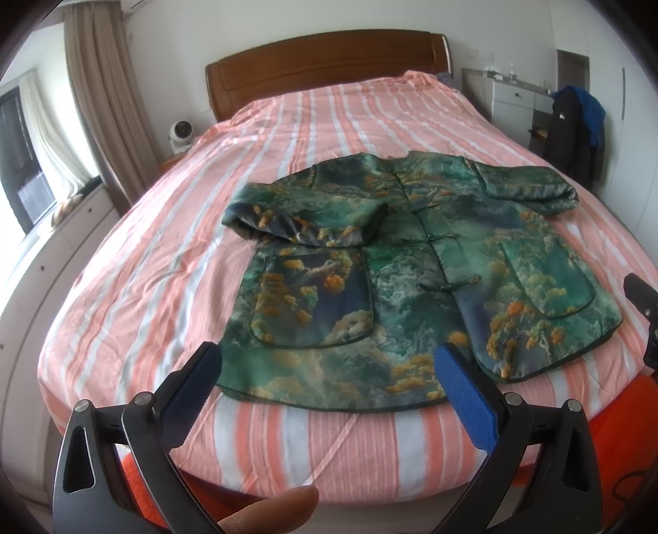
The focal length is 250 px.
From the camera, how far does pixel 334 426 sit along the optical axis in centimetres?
20.3

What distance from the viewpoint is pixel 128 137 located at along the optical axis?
1281 millimetres

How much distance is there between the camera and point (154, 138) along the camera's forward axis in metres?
1.57

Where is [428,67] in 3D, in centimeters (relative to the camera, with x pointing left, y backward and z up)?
(-72.8, -125.4, 147.4)

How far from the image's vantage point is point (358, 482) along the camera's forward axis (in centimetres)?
16.4

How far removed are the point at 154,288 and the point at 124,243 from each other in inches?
12.03

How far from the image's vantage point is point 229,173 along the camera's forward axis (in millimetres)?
696

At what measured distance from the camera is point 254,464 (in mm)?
182

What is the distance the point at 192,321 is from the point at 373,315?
246 mm

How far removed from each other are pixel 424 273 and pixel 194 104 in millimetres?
2248

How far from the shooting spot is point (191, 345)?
29.0cm

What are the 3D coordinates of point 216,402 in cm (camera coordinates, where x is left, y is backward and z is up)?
(11.8, -22.9, -13.8)

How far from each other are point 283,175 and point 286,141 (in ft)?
1.14

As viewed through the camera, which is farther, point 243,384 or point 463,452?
point 243,384

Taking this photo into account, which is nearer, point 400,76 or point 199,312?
point 199,312

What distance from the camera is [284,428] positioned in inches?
8.16

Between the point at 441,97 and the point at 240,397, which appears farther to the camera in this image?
the point at 441,97

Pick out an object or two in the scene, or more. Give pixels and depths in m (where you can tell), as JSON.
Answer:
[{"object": "curtain", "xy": [107, 98]}, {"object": "green patterned jacket", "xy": [411, 279], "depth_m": 0.309}]
